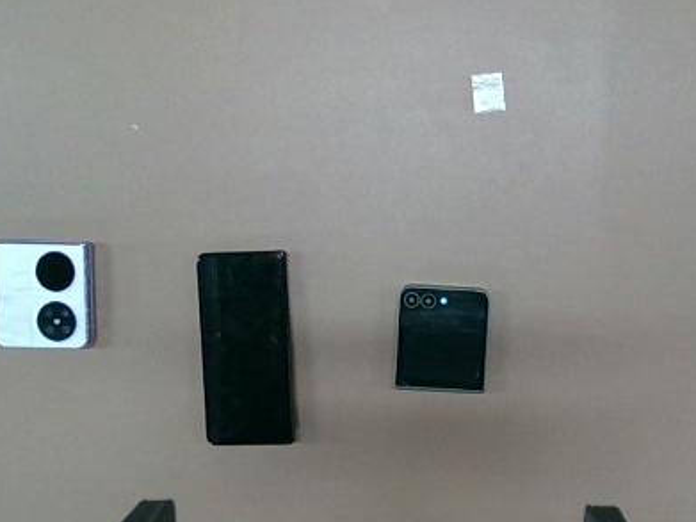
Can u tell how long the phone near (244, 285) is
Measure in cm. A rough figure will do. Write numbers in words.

Sixteen centimetres

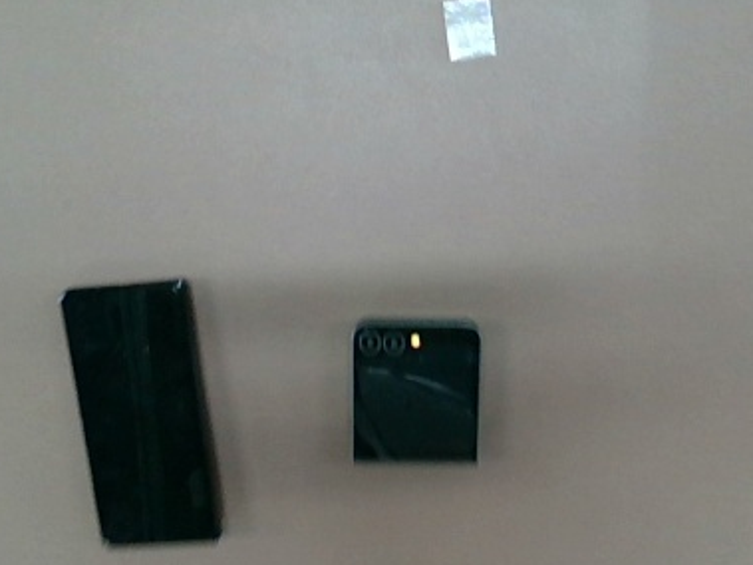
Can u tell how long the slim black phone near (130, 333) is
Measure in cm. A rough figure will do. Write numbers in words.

Fifteen centimetres

